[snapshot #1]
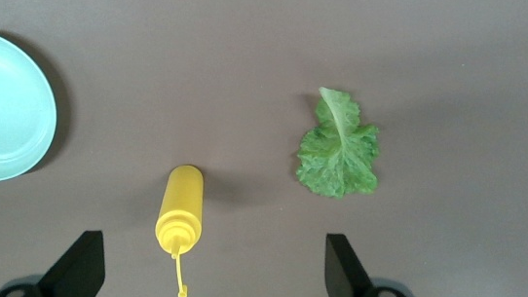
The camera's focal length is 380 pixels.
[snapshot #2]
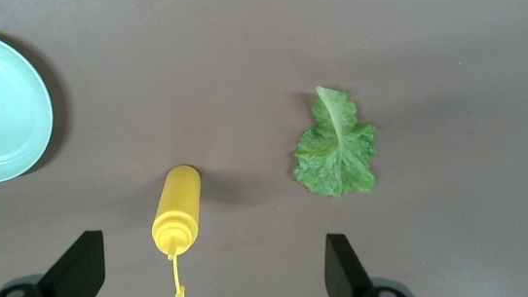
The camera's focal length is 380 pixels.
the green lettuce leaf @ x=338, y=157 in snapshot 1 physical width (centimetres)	10.7
